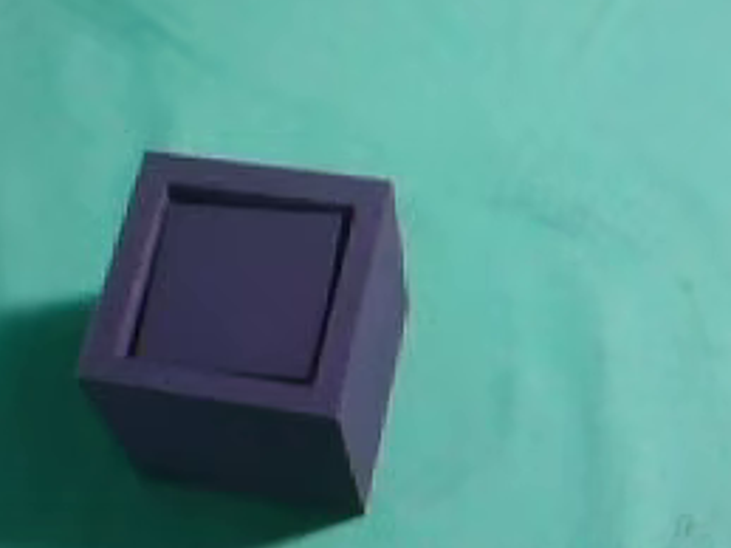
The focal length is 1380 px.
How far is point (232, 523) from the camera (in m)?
0.464
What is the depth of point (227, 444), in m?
0.425
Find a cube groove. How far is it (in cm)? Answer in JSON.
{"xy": [232, 289], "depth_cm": 41.1}
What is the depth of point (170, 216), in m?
0.426
